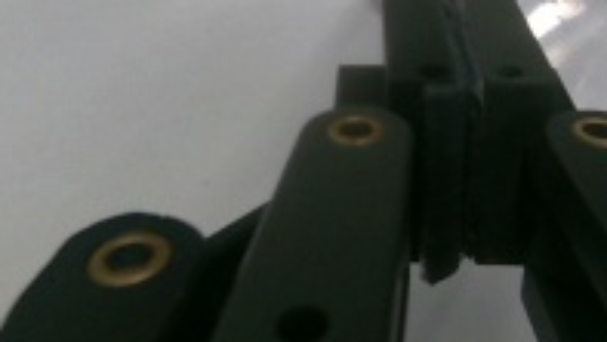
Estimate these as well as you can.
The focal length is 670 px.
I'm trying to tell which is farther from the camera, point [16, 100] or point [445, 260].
point [16, 100]
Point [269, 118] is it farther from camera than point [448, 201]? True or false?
true
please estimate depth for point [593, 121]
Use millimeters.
80
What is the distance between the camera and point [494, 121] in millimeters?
84
